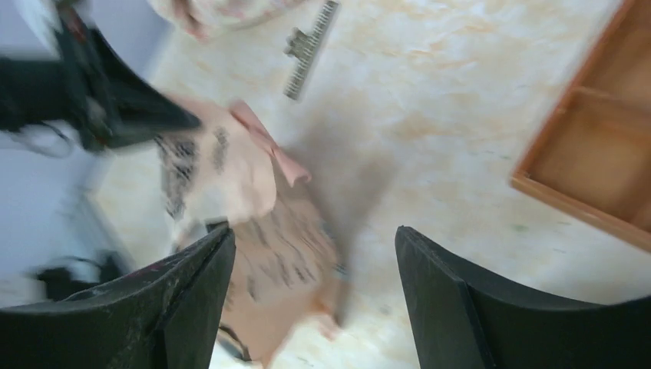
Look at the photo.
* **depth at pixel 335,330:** 39 centimetres
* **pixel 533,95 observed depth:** 32 centimetres
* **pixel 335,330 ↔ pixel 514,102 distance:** 31 centimetres
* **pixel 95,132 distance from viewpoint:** 26 centimetres
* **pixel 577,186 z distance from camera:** 29 centimetres
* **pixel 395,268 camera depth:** 36 centimetres
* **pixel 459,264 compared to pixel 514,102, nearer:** Pixel 459,264
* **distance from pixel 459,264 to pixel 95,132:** 29 centimetres
